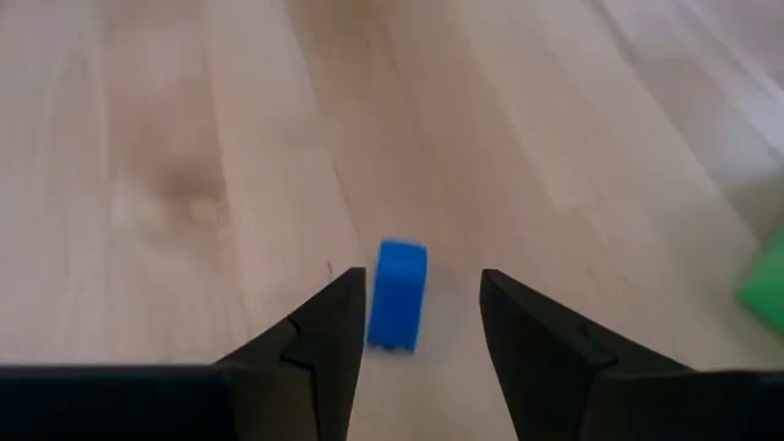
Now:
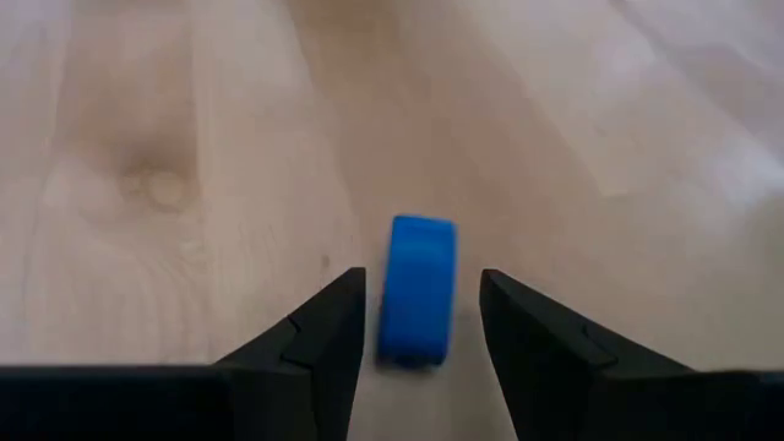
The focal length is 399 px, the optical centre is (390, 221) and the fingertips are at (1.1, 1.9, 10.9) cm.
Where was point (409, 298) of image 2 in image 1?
[390, 308]
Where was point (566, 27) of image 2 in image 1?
[541, 30]
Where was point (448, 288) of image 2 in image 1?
[419, 298]
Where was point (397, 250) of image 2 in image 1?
[382, 268]
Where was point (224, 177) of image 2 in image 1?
[248, 197]
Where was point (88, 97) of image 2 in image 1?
[129, 123]
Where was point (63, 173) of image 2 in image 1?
[121, 196]
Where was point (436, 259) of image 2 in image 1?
[411, 276]
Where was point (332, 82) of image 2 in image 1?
[333, 98]
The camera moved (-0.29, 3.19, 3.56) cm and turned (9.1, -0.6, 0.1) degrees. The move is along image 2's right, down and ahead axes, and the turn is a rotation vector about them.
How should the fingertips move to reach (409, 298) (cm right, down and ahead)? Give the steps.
Match in image 1: (390, 308)
Lens distortion: small
Corrected for the turn = (390, 308) rotated by (-9.1, 0.6, -0.1) degrees = (395, 377)
Disparity in y = 377 − 298 = 79 px
Pixels from centre = 377 − 221 = 156 px
Depth = (focal length × move down − pixels from centre × move ahead) / disparity = (399 × 3.19 − 156 × 3.56) / 79 = (1272.81 − 555.36) / 79 = 717.45 / 79 = 9.1 cm
Right of the camera = (x − centre x) × depth / focal length = (409 − 390) × 9.1 / 399 = 0.4 cm
Down from the camera = (y − centre y) × depth / focal length = (298 − 221) × 9.1 / 399 = 1.8 cm
From the fingertips = (right, down, depth) − fingertips = (0.4, 1.8, 9.1) − (1.1, 1.9, 10.9) = (-0.7, -0.1, -1.8) cm
Is that point where the fingertips would close? yes
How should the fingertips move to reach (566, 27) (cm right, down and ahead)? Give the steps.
Match in image 1: (541, 30)
Lens distortion: small
Corrected for the turn = (541, 30) rotated by (-9.1, 0.6, -0.1) degrees = (536, 102)
Disparity in y = 102 − 27 = 75 px
Pixels from centre = 102 − 221 = -119 px
Depth = (focal length × move down − pixels from centre × move ahead) / disparity = (399 × 3.19 − (-119) × 3.56) / 75 = (1272.81 − (-423.64)) / 75 = 1696.45 / 75 = 22.6 cm
Right of the camera ≈ 10.0 cm
Down from the camera ≈ -11.1 cm
From the fingertips = (right, down, depth) − fingertips = (10.0, -11.1, 22.6) − (1.1, 1.9, 10.9) = (8.9, -13.0, 11.7) cm
Is that point where the fingertips would close? no
